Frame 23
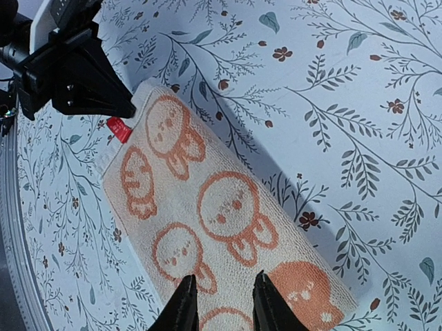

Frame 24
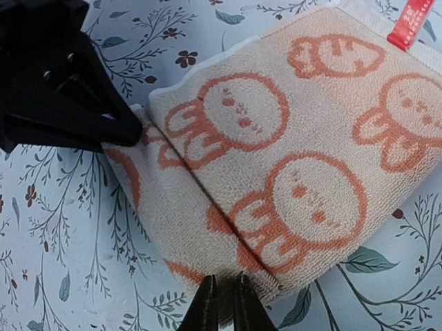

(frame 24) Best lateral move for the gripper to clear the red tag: left.
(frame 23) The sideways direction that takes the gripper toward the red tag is left.
